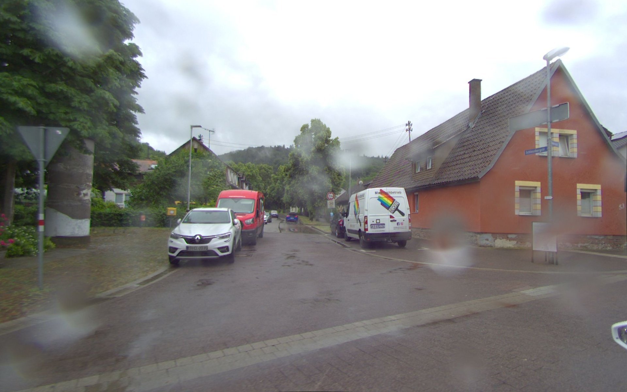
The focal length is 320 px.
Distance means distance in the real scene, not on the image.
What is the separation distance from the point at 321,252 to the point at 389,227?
3521mm

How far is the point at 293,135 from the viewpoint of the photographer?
162ft

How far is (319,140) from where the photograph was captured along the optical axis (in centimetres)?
4484

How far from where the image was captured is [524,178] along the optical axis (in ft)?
45.5

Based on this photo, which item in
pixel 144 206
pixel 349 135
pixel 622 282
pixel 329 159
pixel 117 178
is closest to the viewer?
pixel 622 282

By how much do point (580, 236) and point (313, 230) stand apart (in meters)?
15.9

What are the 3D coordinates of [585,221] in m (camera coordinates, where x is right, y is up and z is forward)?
(12.01, -1.00, 14.35)

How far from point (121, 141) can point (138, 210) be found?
4960mm

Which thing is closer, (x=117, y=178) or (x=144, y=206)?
(x=117, y=178)

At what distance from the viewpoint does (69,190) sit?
11.7 meters

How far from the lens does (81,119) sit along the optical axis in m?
9.12

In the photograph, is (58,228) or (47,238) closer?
(47,238)

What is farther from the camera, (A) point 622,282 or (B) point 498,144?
(B) point 498,144

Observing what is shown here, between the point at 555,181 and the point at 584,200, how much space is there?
1.98 m

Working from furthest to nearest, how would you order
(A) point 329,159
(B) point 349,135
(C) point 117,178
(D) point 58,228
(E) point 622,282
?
(A) point 329,159 → (B) point 349,135 → (C) point 117,178 → (D) point 58,228 → (E) point 622,282

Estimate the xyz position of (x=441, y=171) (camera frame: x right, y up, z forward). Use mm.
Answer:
(6683, 1406, 17190)

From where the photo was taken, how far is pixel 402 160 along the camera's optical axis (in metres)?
26.1

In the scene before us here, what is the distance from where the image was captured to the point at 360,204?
536 inches

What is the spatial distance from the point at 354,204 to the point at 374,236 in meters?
2.31

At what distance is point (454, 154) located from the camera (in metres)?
17.1

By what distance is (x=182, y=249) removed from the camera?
841cm

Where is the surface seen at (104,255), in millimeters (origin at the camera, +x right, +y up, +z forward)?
(-6149, -1610, 9354)

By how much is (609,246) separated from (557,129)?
17.9ft
